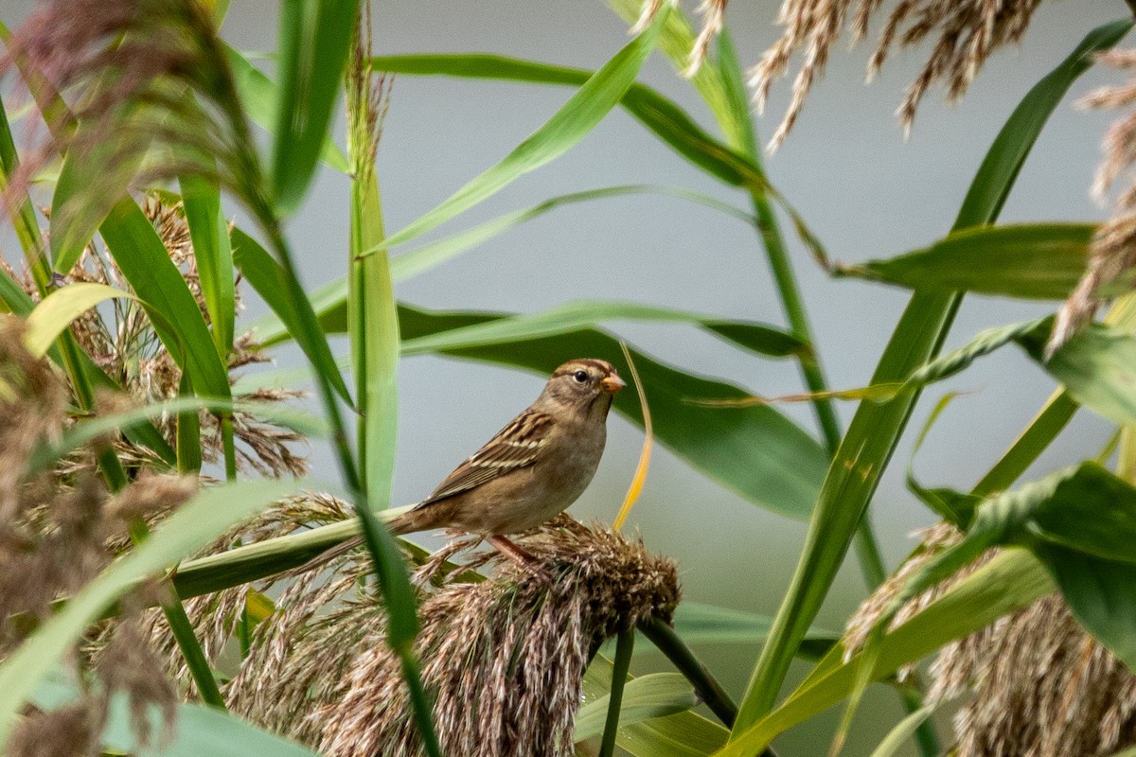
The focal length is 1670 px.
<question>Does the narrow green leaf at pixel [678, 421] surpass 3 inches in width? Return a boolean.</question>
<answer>False</answer>
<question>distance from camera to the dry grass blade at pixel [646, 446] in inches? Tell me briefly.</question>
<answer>Depth: 24.6 inches.</answer>
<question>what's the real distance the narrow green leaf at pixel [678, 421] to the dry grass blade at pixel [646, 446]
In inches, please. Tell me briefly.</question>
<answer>Best guess: 1.8 inches.</answer>
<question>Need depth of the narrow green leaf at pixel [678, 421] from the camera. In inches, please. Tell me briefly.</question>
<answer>26.3 inches from the camera.</answer>
